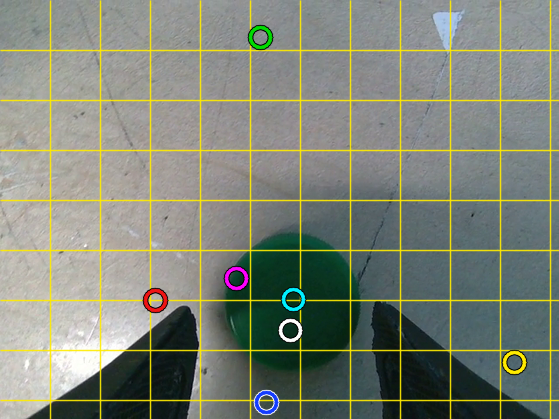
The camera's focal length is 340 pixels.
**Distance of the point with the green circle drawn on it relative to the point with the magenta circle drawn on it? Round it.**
8 centimeters

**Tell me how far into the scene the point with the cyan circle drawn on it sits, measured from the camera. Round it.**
10 centimeters

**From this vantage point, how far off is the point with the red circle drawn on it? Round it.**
11 centimeters

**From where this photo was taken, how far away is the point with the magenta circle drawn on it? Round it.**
10 centimeters

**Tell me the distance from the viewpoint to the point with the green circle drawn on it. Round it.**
11 centimeters

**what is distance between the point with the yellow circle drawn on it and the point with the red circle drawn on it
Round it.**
11 centimeters

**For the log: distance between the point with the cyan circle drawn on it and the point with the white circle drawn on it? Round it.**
1 centimeter

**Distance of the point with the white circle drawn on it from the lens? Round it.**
10 centimeters

